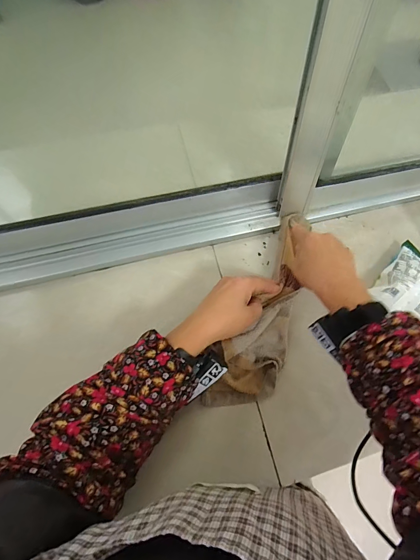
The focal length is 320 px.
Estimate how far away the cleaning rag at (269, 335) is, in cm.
45.9
